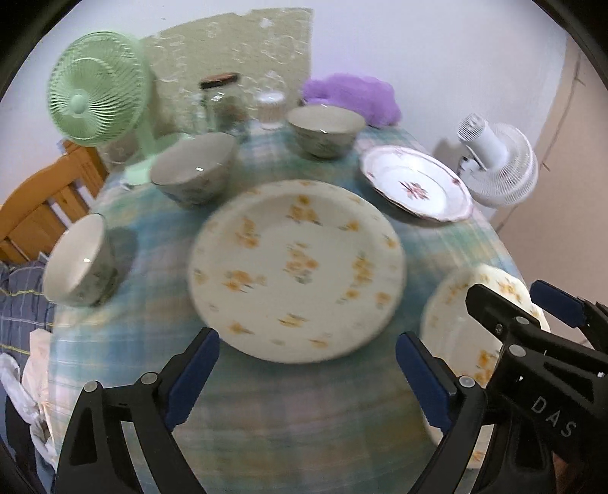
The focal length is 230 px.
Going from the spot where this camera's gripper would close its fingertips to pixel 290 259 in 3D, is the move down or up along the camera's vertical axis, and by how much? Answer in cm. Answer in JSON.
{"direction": "up", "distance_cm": 4.1}

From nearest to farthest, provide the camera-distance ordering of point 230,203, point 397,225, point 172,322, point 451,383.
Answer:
point 451,383 < point 172,322 < point 230,203 < point 397,225

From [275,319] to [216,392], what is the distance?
86 millimetres

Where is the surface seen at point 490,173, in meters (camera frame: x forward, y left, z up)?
(0.471, -0.519, 0.260)

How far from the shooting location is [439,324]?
0.552ft

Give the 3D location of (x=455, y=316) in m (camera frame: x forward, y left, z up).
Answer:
(0.190, -0.145, -0.049)

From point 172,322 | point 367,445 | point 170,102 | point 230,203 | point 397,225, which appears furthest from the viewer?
point 170,102

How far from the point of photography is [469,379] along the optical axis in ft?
0.212

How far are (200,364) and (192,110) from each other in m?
0.541

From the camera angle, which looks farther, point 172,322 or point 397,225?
point 397,225

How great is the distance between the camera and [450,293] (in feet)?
0.609

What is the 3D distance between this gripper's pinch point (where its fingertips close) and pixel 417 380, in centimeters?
6.9

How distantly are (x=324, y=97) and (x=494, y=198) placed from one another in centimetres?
51.5

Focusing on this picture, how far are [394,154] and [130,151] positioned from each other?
1.965 feet

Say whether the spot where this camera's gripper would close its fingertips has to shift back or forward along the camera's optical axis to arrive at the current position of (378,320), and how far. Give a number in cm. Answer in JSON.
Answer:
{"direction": "forward", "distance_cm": 4.6}

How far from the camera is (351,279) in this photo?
0.729ft

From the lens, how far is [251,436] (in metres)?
0.152

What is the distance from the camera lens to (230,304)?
0.187 meters

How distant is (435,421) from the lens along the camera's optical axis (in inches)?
2.38

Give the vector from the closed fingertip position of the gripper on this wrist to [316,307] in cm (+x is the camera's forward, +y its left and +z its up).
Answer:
(7.8, -0.9, -0.3)

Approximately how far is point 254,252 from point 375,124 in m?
0.406

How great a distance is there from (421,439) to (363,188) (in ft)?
1.029

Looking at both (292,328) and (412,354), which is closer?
(412,354)

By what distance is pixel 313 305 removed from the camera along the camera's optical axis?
0.213m

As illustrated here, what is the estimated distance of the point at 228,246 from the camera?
0.231m

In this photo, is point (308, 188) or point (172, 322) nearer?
point (172, 322)

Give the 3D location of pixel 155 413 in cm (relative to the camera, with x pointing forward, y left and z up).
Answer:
(4.9, 4.6, -4.5)
